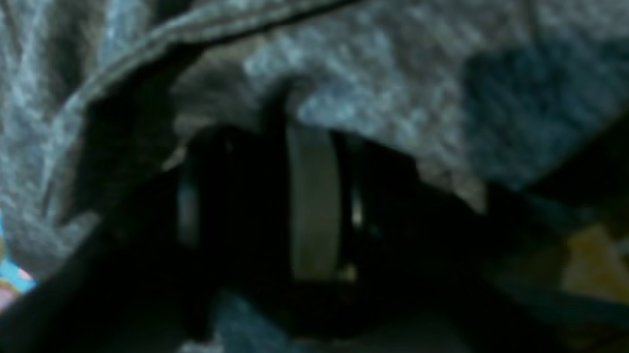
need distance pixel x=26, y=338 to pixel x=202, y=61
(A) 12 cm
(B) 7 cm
(B) 7 cm
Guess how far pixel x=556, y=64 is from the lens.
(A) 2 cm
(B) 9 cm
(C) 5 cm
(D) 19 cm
(B) 9 cm
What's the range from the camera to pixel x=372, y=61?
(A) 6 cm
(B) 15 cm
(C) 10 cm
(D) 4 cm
(C) 10 cm
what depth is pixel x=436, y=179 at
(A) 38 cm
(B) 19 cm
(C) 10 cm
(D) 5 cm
(C) 10 cm
